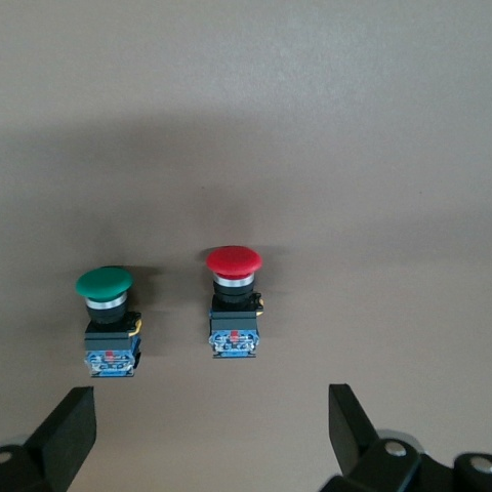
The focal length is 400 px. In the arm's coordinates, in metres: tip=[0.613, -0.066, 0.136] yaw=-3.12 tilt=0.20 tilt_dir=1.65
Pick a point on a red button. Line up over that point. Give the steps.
Red button: pixel (234, 301)
Where the gripper would land: (218, 280)
Gap right in the image: about 0.011 m
Gap up in the image: about -0.016 m
Image right, in the arm's axes = (cos(yaw), sin(yaw)) = (cos(-3.12), sin(-3.12)) = (-1.000, -0.022)
Image up, in the arm's axes = (-sin(yaw), cos(yaw)) = (0.022, -1.000)
Move = gap right * image right + gap up * image up = 0.011 * (-1.000, -0.022) + (-0.016) * (0.022, -1.000) = (-0.011, 0.016) m
Goal = tip + move = (0.613, -0.066) + (-0.011, 0.016) = (0.602, -0.050) m
Distance to move = sqrt((-0.011)^2 + 0.016^2) = 0.019 m
Lined up before the move (within 0.02 m)? 0.019 < 0.02, so yes
